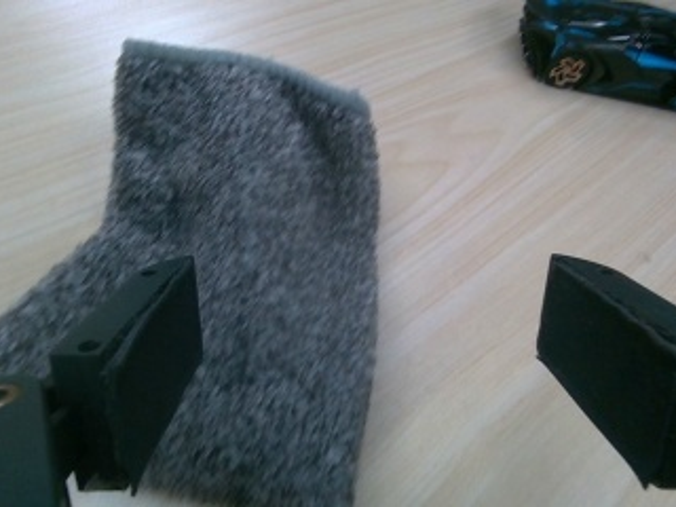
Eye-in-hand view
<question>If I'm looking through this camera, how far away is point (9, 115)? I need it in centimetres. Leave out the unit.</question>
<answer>19.1</answer>
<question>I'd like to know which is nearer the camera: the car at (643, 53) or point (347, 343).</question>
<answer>point (347, 343)</answer>
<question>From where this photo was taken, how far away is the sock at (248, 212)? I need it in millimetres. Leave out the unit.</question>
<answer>149</answer>
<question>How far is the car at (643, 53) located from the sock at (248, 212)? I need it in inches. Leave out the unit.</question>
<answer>9.4</answer>
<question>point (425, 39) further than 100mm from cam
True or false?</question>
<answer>true</answer>
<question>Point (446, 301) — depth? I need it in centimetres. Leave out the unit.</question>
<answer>17.7</answer>
